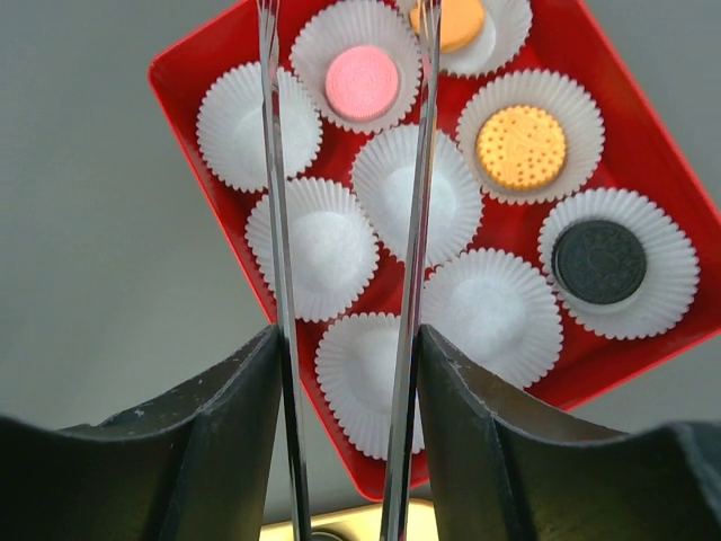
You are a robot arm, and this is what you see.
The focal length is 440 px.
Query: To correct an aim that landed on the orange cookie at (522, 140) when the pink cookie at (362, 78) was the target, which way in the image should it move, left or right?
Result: left
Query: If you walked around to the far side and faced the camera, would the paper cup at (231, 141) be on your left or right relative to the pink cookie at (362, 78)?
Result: right
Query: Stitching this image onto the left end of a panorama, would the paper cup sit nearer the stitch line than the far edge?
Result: no
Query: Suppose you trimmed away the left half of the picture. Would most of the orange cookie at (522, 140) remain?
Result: yes
